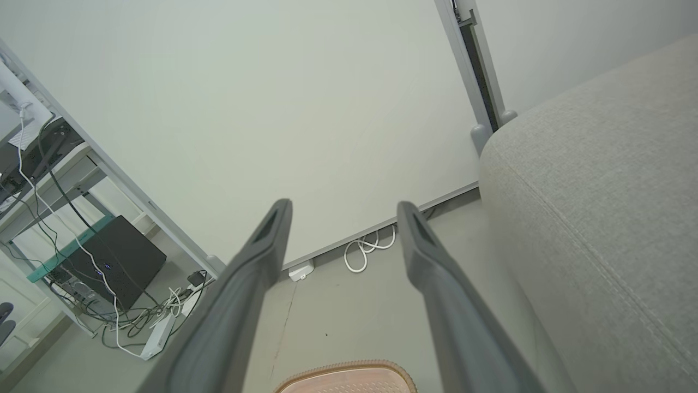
Can you tell how far pixel (614, 14) is from the camera?
553 millimeters

distance camera pixel (584, 90)
379 millimeters

How far from the camera would you say pixel (287, 304) is?
916 millimeters

I want to know how far pixel (167, 56) is from the camera.
633 millimeters

